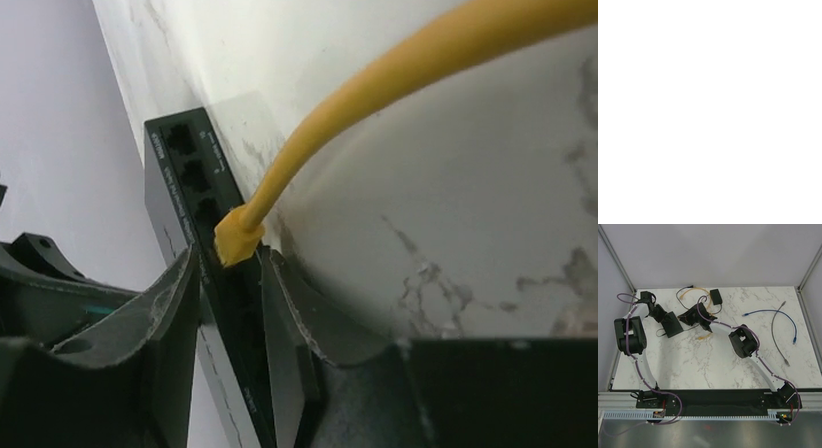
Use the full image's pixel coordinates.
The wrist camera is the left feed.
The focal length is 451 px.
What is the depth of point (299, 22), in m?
0.10
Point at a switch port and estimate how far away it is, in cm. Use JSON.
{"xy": [207, 210], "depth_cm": 16.4}
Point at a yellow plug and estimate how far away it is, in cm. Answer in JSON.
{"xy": [238, 241], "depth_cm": 13.9}
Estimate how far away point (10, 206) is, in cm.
47.2
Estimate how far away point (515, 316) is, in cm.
6.5
